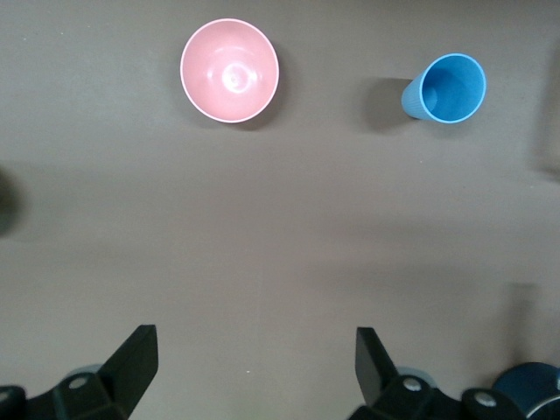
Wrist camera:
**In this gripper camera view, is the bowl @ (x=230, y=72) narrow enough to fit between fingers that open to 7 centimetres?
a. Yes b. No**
b

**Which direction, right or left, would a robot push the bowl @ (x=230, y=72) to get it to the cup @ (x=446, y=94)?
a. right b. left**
a

